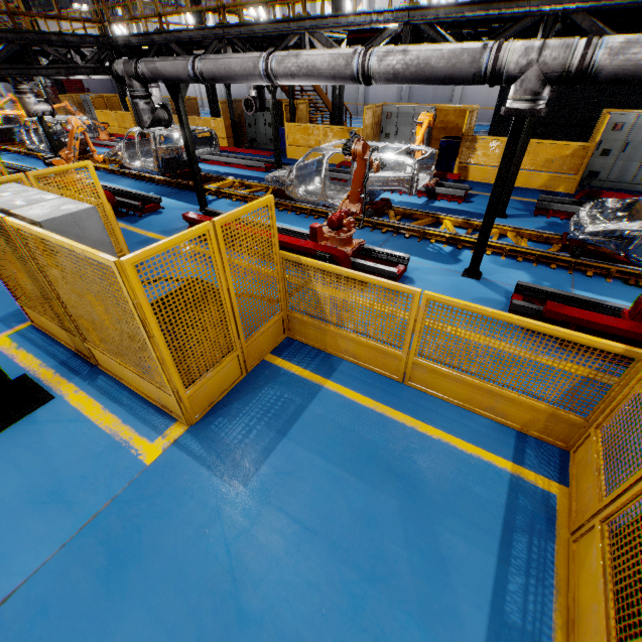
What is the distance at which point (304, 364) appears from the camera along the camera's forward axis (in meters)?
4.78

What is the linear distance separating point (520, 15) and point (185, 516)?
744 centimetres

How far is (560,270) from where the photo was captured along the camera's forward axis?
6856 millimetres

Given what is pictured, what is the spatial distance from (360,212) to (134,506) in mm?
5998

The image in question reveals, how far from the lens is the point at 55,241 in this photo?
3.01 meters

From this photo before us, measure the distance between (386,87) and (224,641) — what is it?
3267 cm

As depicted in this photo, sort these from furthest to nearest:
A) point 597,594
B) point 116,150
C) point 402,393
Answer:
point 116,150 → point 402,393 → point 597,594

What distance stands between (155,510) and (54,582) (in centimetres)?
85

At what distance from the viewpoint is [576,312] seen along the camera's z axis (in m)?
4.67

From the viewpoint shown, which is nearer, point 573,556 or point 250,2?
point 573,556

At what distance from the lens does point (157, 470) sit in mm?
3547

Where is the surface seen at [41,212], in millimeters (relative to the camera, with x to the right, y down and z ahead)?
(-3187, -1243, 3688)

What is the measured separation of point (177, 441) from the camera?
3812 mm

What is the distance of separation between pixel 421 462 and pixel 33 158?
22863mm

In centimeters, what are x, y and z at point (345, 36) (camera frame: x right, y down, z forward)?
(53, -615, 697)

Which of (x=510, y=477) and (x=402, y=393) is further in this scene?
(x=402, y=393)

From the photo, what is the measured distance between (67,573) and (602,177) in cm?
1650

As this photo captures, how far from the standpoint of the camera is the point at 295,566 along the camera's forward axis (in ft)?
9.32

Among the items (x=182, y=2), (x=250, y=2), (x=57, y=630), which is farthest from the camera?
(x=182, y=2)

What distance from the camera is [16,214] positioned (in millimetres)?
3684

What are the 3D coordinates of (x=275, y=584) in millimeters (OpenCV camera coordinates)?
(-385, 2237, 2746)

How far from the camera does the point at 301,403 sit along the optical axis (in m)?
4.22

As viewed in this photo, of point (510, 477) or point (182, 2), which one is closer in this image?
point (510, 477)
